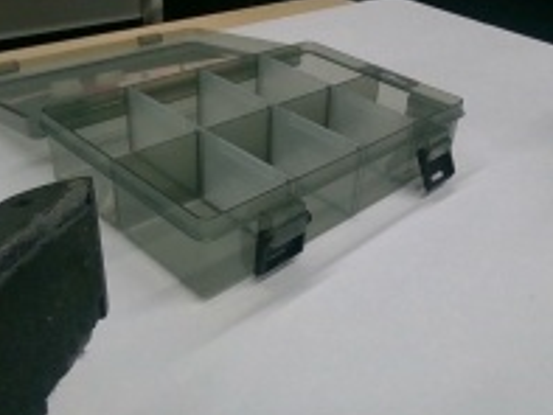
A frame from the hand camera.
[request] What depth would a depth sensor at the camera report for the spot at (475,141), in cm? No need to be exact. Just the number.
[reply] 40
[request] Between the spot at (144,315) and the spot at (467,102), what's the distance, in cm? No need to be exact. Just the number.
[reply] 31
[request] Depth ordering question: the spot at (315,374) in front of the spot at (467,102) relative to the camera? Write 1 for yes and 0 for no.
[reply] 1
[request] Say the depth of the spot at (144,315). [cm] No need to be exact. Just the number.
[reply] 26
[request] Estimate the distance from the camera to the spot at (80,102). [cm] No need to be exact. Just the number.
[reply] 33
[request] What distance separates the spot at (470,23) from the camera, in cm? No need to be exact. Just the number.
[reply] 63
